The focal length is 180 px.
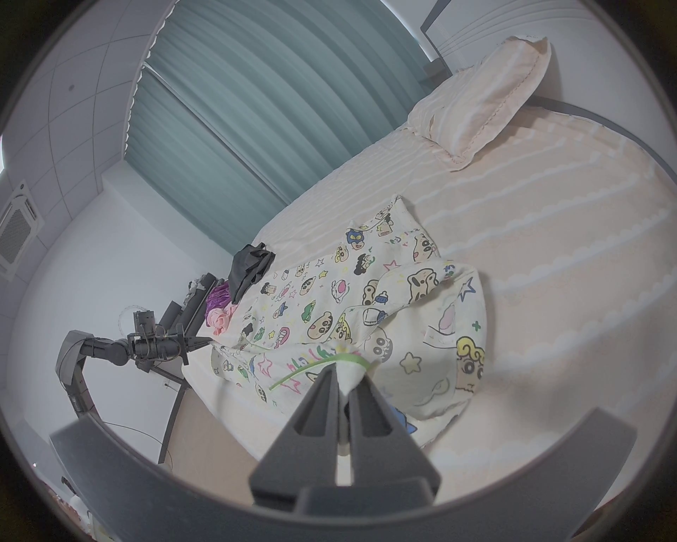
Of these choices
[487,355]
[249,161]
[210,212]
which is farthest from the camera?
[210,212]

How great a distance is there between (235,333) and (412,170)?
73.2 cm

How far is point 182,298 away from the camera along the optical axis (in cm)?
210.3

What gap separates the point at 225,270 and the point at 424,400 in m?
3.03

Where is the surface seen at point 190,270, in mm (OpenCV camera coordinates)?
(-2146, -14, 2190)

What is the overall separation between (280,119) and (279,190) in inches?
26.86

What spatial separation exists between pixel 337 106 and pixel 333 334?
61.85 inches

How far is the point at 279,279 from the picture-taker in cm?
53.5

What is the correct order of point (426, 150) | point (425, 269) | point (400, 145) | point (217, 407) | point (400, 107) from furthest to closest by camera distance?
point (400, 107)
point (400, 145)
point (426, 150)
point (217, 407)
point (425, 269)

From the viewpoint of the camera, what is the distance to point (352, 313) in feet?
0.79

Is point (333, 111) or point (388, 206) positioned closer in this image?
point (388, 206)

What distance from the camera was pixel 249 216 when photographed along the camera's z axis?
2007 millimetres

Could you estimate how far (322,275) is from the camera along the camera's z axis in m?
0.39

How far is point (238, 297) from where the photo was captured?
73.7 cm

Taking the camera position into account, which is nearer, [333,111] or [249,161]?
[333,111]

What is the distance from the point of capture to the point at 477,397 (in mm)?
113

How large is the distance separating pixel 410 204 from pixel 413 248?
135mm

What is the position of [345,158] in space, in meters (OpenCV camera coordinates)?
(0.062, -0.954, 1.389)

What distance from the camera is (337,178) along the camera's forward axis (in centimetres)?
93.8

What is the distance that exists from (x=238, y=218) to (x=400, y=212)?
2279 millimetres

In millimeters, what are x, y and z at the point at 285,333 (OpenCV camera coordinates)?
(-107, 126, 350)

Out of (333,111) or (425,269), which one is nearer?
(425,269)

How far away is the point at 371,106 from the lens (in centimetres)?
105.2
